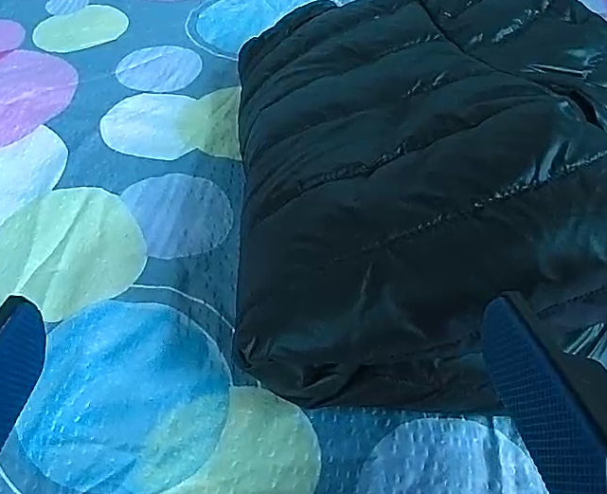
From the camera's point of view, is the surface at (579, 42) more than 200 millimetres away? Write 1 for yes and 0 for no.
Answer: 1
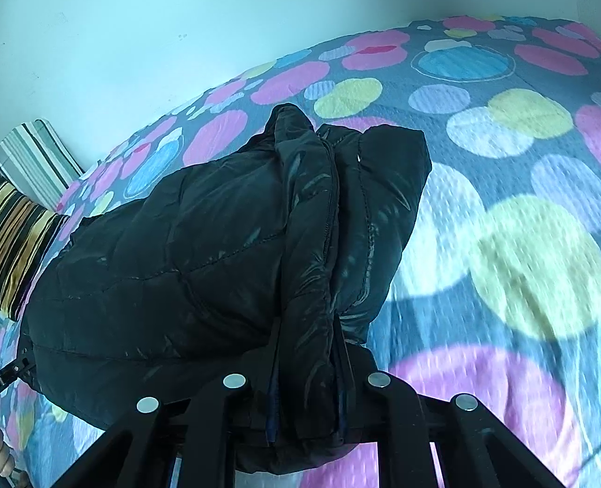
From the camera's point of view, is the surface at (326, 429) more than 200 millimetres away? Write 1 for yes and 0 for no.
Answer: 0
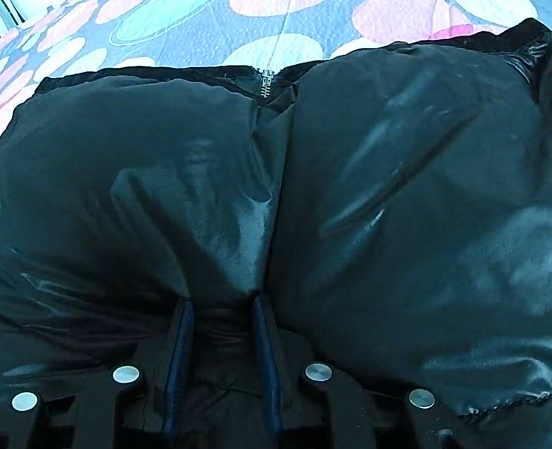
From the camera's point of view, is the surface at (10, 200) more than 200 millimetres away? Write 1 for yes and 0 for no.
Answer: 0
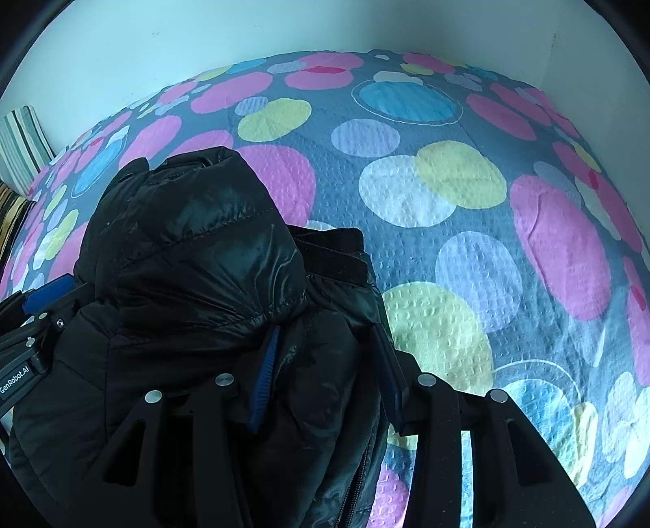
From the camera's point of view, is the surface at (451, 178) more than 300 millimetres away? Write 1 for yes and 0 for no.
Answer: 0
